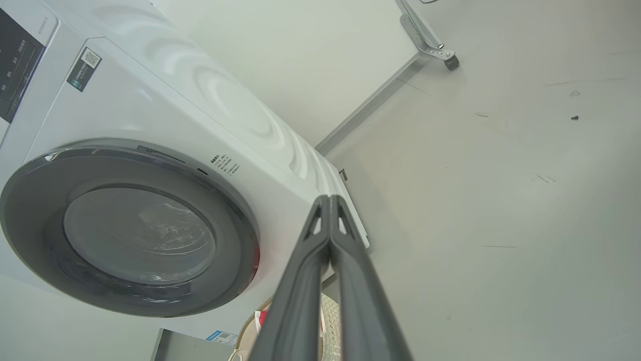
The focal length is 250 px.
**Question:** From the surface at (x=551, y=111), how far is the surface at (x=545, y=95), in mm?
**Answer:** Approximately 47 millimetres.

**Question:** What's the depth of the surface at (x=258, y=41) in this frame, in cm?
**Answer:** Around 76.5 centimetres.

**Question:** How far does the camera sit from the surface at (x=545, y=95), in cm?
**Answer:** I'd estimate 45.7 centimetres.

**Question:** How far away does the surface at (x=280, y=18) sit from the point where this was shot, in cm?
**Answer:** I'd say 74.1 centimetres.

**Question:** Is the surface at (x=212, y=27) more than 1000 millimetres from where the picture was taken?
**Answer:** Nope.

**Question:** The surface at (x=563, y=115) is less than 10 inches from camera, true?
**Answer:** Nope.

